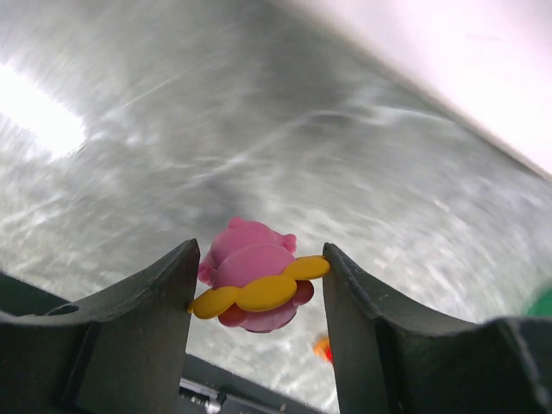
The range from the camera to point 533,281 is 462 mm.
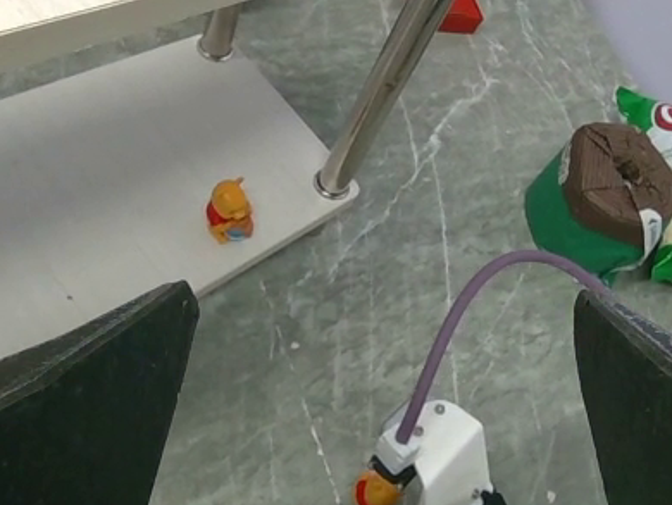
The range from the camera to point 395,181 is 661 mm.
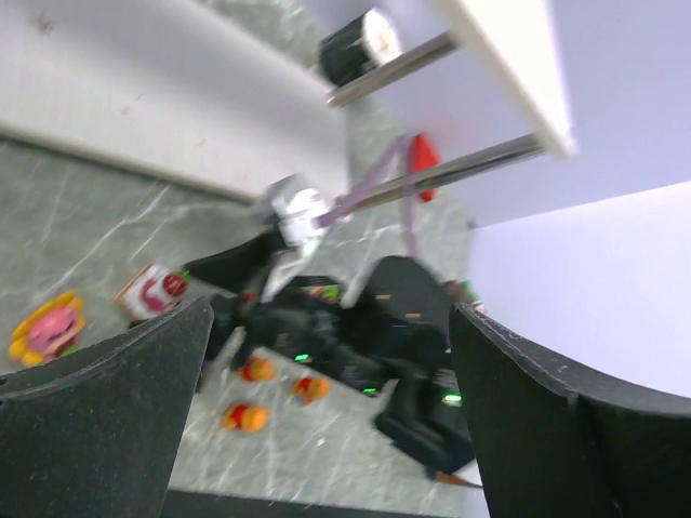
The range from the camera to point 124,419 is 93 mm.
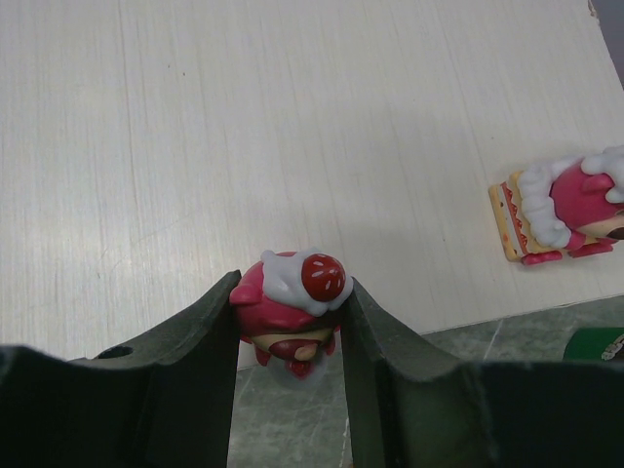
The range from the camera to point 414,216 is 183 mm.
